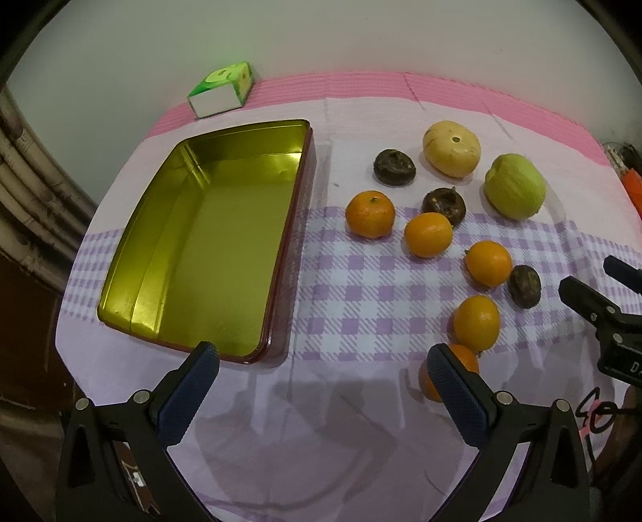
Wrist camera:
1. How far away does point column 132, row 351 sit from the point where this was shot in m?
0.184 m
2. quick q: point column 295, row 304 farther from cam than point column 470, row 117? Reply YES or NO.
NO
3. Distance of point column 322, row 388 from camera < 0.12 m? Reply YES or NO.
NO
